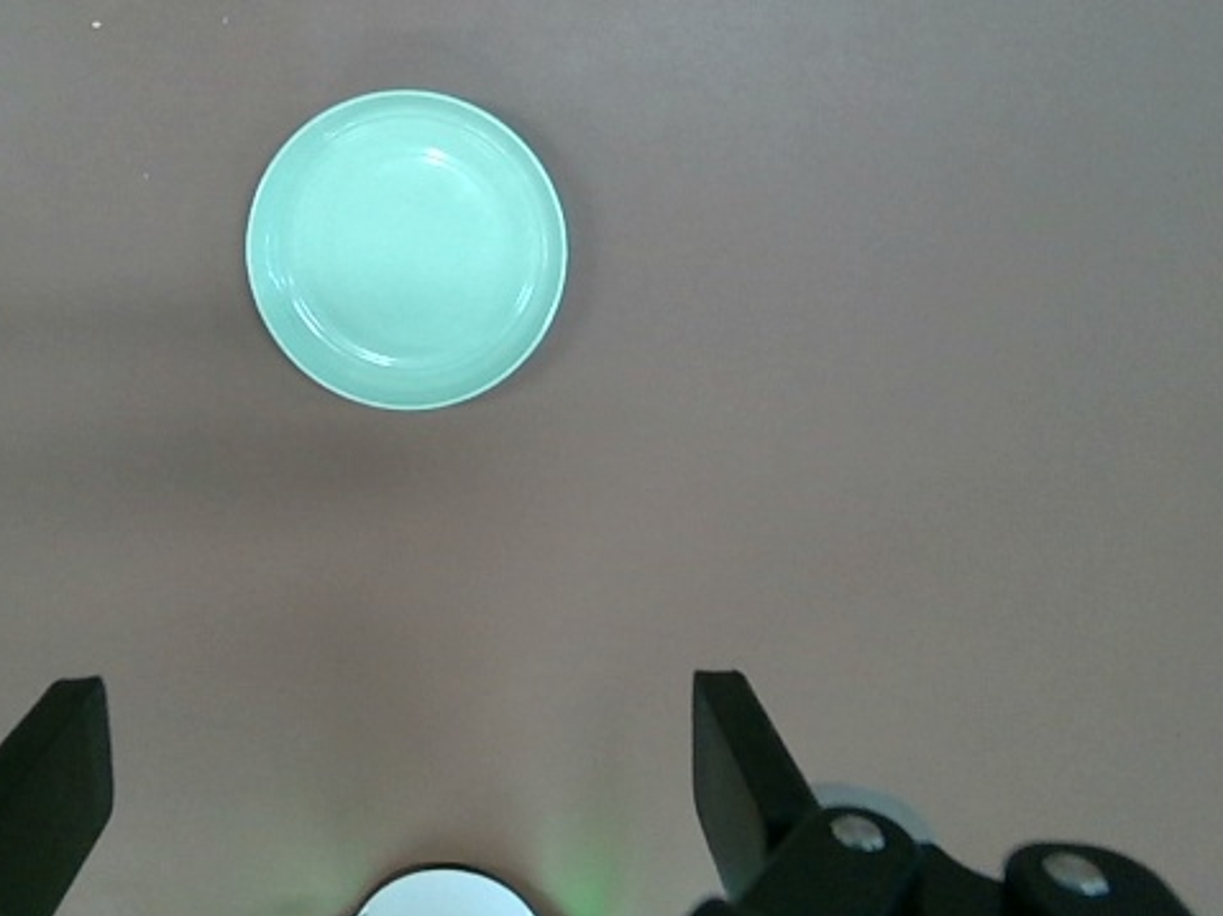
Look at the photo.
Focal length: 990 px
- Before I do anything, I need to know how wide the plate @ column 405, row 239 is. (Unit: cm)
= 19.8
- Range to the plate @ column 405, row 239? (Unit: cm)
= 63.2
